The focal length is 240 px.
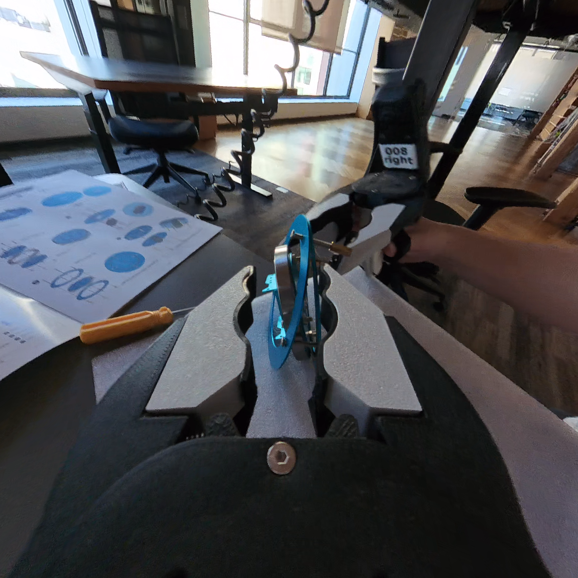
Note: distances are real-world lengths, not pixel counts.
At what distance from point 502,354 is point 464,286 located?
0.501 metres

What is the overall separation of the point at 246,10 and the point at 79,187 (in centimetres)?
457.9

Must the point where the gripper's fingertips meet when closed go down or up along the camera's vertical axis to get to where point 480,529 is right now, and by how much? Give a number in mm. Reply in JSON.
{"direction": "down", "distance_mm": 55}

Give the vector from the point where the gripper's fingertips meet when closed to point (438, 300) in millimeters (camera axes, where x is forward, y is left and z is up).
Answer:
(1258, -868, -82)

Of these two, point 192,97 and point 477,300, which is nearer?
point 192,97

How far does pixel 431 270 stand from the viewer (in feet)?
3.098

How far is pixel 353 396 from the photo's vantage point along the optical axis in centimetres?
6.6

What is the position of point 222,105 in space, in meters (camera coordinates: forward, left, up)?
(1.331, 0.366, 1.005)

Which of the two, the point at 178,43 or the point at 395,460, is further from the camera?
the point at 178,43

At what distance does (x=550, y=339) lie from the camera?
130.8 centimetres

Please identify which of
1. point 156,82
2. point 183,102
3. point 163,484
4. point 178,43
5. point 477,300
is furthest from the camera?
point 178,43

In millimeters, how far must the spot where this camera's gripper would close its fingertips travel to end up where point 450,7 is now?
525

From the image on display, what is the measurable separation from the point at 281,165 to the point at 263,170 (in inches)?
12.38

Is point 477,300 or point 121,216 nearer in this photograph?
point 121,216

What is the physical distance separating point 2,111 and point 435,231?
329.2cm

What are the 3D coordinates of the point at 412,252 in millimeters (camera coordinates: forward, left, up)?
(282, -144, 43)

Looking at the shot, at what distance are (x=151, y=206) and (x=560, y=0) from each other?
135.2 cm

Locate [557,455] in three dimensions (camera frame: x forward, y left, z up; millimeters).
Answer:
(188, -208, -129)

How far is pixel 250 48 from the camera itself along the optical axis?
3.581m

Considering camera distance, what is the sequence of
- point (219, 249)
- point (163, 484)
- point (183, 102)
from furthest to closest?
1. point (183, 102)
2. point (219, 249)
3. point (163, 484)

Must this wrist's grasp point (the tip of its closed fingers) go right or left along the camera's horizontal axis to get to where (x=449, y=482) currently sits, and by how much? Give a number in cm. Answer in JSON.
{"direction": "right", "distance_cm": 3.3}

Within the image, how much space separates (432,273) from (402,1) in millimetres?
822

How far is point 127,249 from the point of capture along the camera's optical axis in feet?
0.980

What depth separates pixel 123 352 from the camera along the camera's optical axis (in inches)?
8.04

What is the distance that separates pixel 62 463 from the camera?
149 mm

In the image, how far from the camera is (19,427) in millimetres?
159

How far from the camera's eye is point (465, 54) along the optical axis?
438.6cm
